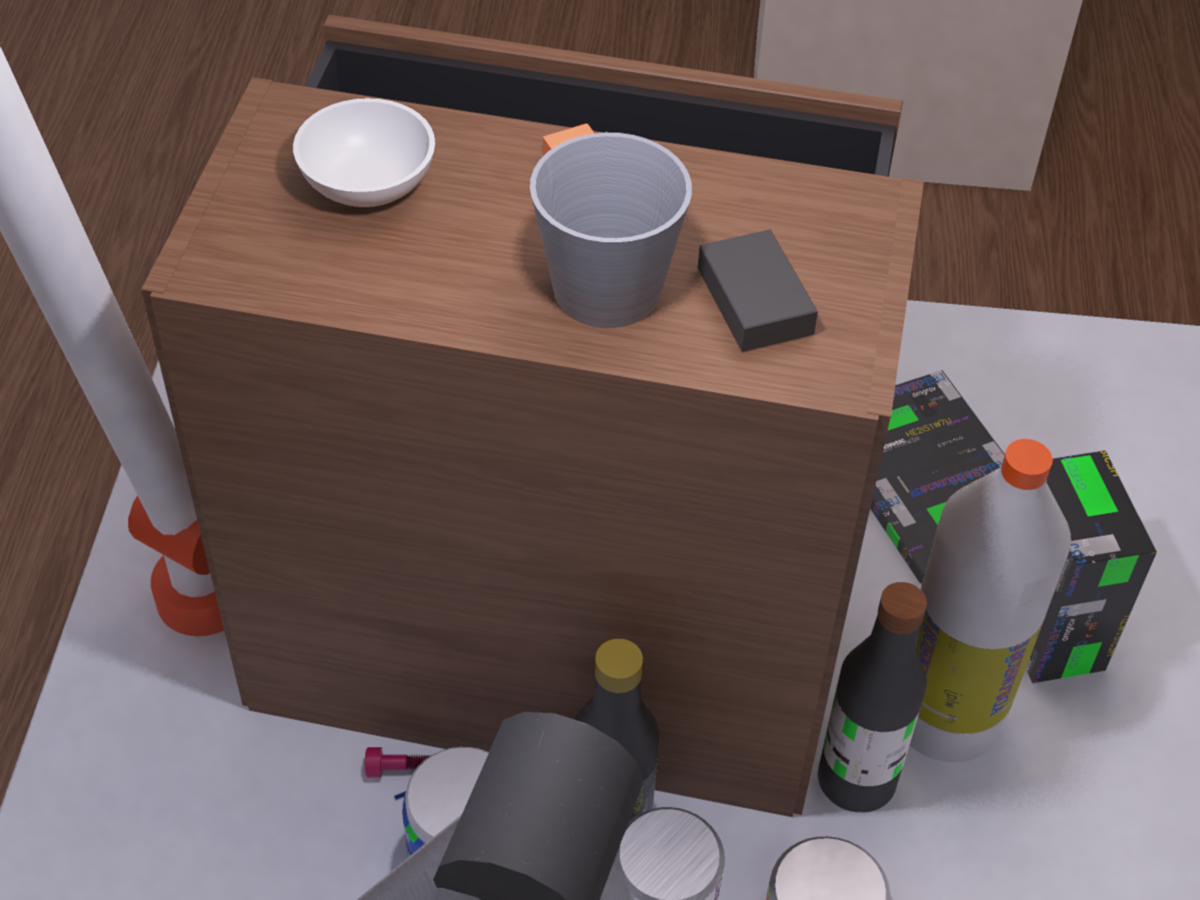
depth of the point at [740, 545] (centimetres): 110
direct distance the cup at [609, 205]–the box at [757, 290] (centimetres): 10
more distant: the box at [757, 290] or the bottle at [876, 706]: bottle
